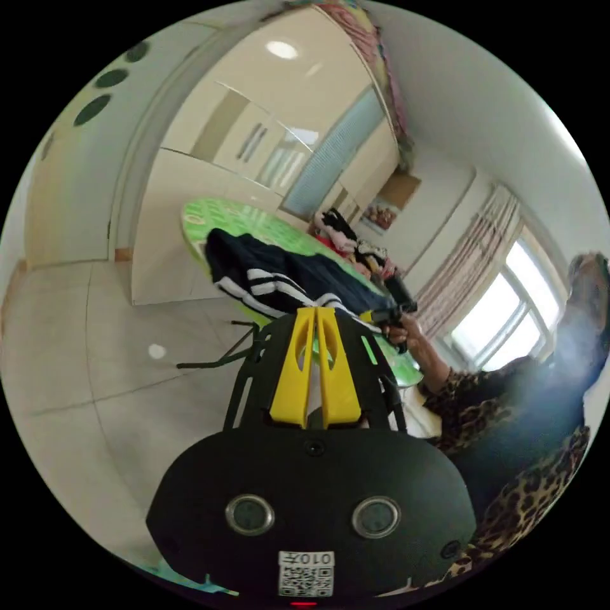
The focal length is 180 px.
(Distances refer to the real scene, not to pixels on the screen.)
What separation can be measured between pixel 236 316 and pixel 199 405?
926 mm

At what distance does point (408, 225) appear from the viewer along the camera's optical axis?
2420 mm

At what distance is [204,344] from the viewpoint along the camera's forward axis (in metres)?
1.192

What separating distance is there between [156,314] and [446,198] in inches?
155.36

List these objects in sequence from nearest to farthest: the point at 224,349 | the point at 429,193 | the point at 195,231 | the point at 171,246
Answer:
the point at 195,231, the point at 171,246, the point at 224,349, the point at 429,193

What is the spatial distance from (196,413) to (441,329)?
2.955m

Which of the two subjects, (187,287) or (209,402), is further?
(187,287)

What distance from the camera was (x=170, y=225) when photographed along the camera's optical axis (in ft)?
2.787

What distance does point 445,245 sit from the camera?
208.8cm

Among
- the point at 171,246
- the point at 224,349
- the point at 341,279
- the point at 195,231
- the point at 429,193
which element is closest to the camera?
the point at 195,231

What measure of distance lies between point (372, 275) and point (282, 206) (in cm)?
159.3

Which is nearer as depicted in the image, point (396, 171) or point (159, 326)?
point (159, 326)

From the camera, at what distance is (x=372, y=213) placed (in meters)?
2.666

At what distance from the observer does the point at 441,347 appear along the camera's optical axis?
7.425 feet

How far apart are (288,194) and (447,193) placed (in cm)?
264.4

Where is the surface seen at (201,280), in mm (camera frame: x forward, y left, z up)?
(1359, 898, 260)

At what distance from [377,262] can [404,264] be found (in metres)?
0.563

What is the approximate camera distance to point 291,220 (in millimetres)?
1657

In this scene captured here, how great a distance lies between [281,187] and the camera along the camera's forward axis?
1273mm

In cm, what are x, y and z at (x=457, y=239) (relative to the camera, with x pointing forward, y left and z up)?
(194.3, -225.6, 106.8)

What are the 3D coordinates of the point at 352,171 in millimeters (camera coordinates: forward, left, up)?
(1636, -528, 1608)

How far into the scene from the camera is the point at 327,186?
63.19 inches

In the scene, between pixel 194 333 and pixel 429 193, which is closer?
pixel 194 333
